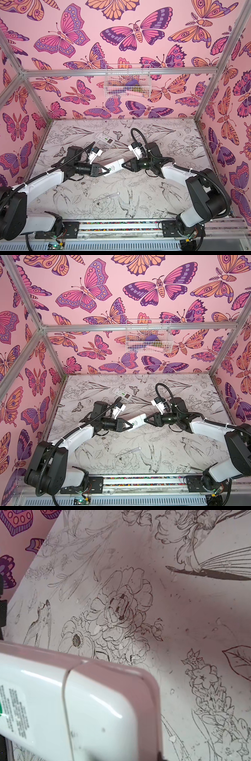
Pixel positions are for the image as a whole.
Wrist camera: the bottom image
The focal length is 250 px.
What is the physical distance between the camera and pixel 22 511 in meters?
0.589

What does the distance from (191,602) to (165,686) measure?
7.9cm

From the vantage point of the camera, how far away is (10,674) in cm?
11.8

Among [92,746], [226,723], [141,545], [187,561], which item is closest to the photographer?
[92,746]

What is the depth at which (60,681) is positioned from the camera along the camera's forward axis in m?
0.099

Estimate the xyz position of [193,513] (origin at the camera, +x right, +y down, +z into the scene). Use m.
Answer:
(0.075, -0.128, 0.285)

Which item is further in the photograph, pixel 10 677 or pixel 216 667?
pixel 216 667

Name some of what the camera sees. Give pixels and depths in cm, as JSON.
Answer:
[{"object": "battery cover", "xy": [111, 724], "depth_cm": 8.8}]

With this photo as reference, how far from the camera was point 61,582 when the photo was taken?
450 millimetres

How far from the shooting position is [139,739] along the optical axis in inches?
3.37

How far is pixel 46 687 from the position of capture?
4.09 inches

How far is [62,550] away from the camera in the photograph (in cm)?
49.2

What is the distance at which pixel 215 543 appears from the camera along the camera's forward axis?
0.252 m

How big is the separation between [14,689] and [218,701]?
15.1 centimetres

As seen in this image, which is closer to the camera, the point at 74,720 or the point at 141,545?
the point at 74,720

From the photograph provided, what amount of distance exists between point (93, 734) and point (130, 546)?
0.291m

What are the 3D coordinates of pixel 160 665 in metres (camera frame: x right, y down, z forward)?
(0.033, 0.027, 0.248)
